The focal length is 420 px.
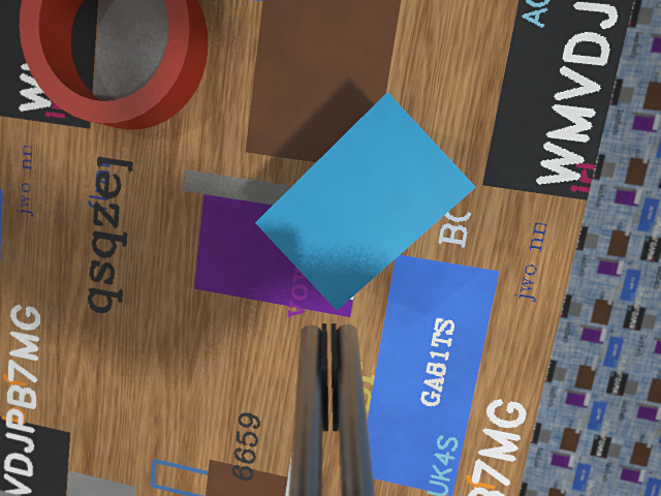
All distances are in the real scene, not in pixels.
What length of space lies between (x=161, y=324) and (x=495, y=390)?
0.21 meters

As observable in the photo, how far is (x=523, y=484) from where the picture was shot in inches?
40.18

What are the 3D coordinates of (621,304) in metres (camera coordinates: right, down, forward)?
(0.646, 0.125, 0.941)

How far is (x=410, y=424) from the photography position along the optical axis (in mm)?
259

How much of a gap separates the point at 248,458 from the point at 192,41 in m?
0.25

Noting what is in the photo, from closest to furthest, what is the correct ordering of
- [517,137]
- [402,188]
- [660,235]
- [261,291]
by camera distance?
[402,188]
[517,137]
[261,291]
[660,235]

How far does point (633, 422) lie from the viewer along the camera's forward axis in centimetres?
96.9

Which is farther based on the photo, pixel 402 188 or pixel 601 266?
pixel 601 266

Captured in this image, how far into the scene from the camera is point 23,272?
0.28 m

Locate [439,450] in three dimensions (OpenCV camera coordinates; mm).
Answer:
(67, 124, 259)

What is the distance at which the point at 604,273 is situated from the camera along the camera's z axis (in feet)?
3.08

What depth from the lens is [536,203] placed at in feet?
0.77

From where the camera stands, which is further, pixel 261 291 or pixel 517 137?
pixel 261 291

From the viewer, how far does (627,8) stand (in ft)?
0.71

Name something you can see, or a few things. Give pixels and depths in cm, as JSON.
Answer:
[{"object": "block", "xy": [365, 202], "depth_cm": 18.7}]

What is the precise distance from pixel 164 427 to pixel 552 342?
0.25m

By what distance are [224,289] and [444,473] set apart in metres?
0.18

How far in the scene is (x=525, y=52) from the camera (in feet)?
0.74
